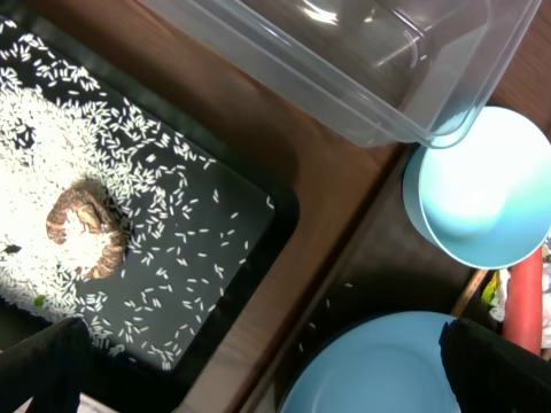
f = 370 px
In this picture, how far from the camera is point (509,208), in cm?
About 31.1 centimeters.
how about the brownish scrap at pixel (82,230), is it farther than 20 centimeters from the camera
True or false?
True.
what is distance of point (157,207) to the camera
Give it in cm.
About 27.5 centimeters.
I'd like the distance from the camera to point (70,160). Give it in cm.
About 26.3 centimeters.
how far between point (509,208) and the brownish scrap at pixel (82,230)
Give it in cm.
About 32.9 centimeters.
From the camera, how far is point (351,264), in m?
About 0.304 meters.
